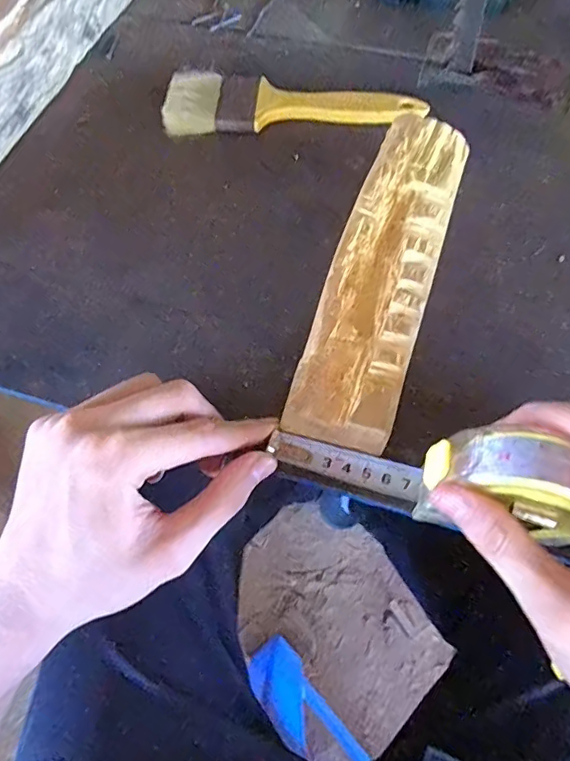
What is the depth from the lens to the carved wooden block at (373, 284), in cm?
29.0
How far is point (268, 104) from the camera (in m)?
0.363
